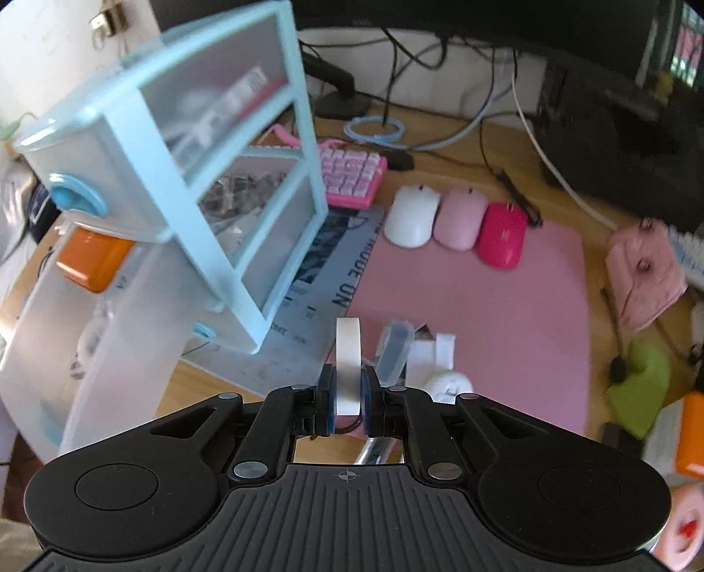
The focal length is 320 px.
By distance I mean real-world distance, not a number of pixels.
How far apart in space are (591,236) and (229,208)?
0.511m

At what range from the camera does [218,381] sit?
1.093 ft

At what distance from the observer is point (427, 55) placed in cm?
49.0

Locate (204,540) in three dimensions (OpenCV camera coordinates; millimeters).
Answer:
(-22, 38, 37)

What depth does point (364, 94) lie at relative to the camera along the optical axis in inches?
24.10

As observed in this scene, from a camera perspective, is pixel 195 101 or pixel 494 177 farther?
pixel 494 177

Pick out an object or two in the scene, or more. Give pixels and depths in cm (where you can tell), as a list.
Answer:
- desk (211, 392)
- pink mat (484, 317): 34.2 cm

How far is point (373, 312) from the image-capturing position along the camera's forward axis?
1.174ft

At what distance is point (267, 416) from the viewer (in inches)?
3.03

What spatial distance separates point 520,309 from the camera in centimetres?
34.2

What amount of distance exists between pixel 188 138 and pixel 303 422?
0.190m

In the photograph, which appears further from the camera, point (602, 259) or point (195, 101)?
point (602, 259)

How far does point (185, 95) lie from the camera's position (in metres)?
0.164

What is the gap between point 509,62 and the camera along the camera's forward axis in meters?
0.401

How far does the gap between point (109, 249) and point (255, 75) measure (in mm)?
181

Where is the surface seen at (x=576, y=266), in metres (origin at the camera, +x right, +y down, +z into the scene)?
(0.304, -0.038, 0.365)

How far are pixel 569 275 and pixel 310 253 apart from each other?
0.338m

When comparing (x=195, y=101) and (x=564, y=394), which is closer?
(x=195, y=101)
